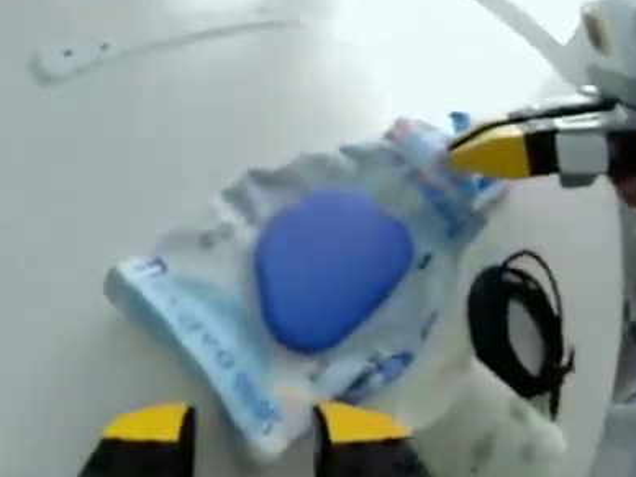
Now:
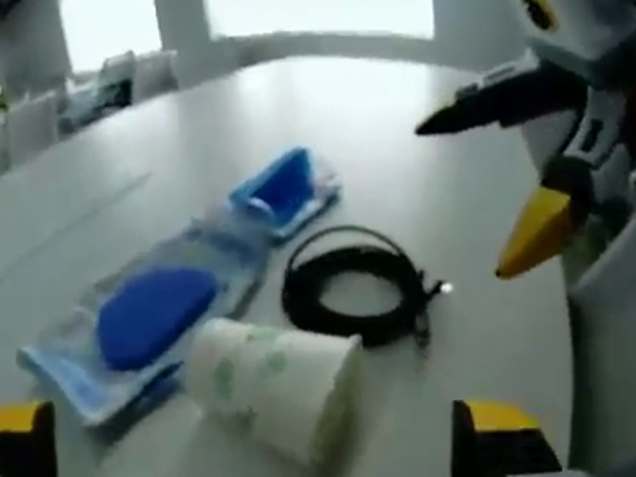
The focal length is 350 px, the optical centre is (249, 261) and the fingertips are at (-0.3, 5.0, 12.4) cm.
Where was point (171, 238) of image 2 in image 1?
[361, 148]
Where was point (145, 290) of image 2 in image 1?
[332, 219]
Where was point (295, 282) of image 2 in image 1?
[489, 296]
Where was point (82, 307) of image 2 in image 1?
[227, 205]
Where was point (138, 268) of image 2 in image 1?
[318, 176]
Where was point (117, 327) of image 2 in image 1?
[291, 272]
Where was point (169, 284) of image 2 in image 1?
[364, 224]
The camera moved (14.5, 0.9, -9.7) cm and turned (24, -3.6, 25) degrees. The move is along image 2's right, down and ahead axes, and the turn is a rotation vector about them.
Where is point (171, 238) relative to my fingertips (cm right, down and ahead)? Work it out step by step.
In image 1: (361, 148)
Lens distortion: small
Corrected for the turn = (361, 148) rotated by (-24, 3.6, -25) degrees = (352, 254)
Parallax in x = 352 - 171 = 181 px
Pixels from centre = 352 - 249 = 103 px
Depth = (focal length * move right - pixels from centre * move ahead) / parallax = (350 * 14.5 - 103 * (-9.7)) / 181 = (5075 - (-999.1)) / 181 = 6074.1 / 181 = 33.6 cm
Right of the camera ~ -7.7 cm
Down from the camera ~ -2.2 cm
From the fingertips = (right, down, depth) - fingertips = (-7.7, -2.2, 33.6) - (-0.3, 5.0, 12.4) = (-7.4, -7.2, 21.2) cm
Between the fingers? no
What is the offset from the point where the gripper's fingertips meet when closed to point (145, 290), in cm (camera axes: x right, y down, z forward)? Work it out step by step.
In image 1: (332, 219)
Lens distortion: small
Corrected for the turn = (332, 219) rotated by (-24, 3.6, -25) degrees = (363, 326)
Parallax in x = 363 - 145 = 218 px
Pixels from centre = 363 - 249 = 114 px
Depth = (focal length * move right - pixels from centre * move ahead) / parallax = (350 * 14.5 - 114 * (-9.7)) / 218 = (5075 - (-1105.8)) / 218 = 6180.8 / 218 = 28.4 cm
Right of the camera ~ -8.8 cm
Down from the camera ~ 2.5 cm
From the fingertips = (right, down, depth) - fingertips = (-8.8, 2.5, 28.4) - (-0.3, 5.0, 12.4) = (-8.5, -2.5, 16.0) cm
Between the fingers? no
